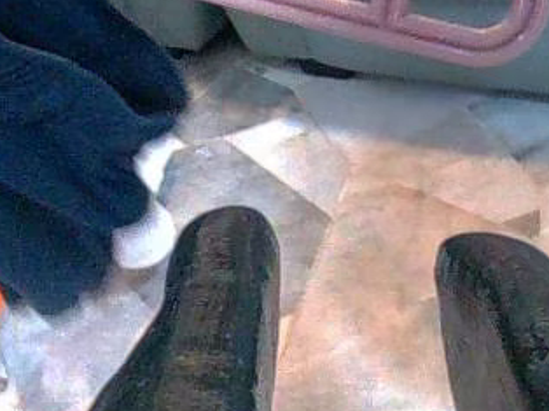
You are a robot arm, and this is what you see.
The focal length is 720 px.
Is the spot at (313, 125) more than 3000 millimetres from where the picture was taken? Write 1 for yes and 0 for no.
Answer: 0
Taking 400 millimetres as the threshold, is the spot at (394, 390) beyond it from the camera? Write 1 for yes and 0 for no.
Answer: 1
Now find how far the spot at (544, 195) is from the spot at (313, 125). Roughly is fine.
Answer: 441 millimetres
Guess how far the spot at (310, 142) is from the lens. Roughly is fine.
Answer: 1256 millimetres
Tell me which of the spot at (387, 305) and the spot at (333, 140) sits nearer to the lens.
Answer: the spot at (387, 305)
depth from camera for the spot at (520, 208)
Roughly is fine.
Answer: 1023 millimetres
Depth to the spot at (544, 195), please. Roughly is fine.
Answer: 1031 millimetres
